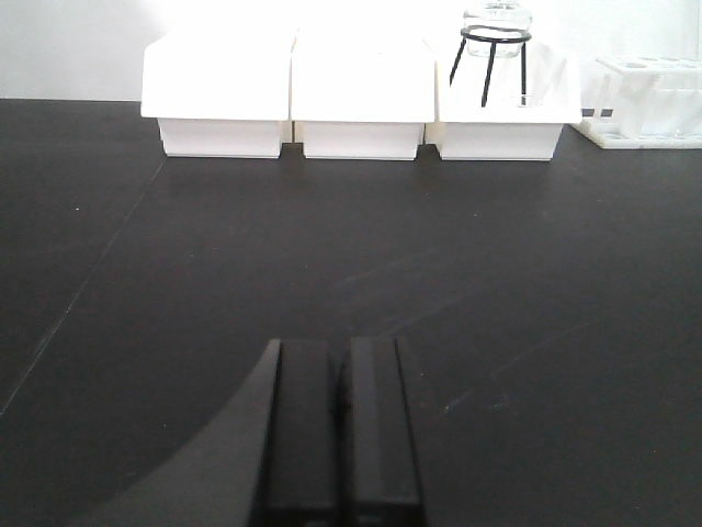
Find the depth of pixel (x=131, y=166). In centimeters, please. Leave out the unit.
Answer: 58.7
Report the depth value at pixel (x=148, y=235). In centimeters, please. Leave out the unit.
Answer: 46.3
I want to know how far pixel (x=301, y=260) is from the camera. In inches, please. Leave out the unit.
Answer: 17.1
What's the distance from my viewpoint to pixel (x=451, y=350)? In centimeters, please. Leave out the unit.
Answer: 34.7
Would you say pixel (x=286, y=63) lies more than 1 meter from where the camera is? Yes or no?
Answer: no
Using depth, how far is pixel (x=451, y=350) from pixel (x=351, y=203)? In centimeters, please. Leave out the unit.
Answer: 21.5
